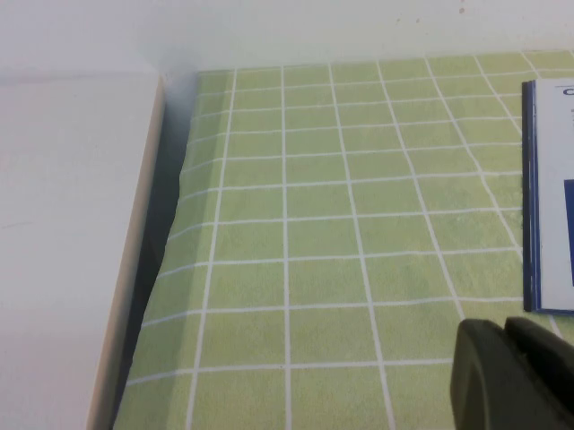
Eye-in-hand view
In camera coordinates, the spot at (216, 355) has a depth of 0.30 m.
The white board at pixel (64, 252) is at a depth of 0.38 m.
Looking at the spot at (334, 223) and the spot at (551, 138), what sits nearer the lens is the spot at (334, 223).
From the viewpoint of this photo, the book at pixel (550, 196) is 0.39 m away.
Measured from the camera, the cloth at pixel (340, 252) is 0.36 m away.
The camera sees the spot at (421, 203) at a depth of 0.40 m.
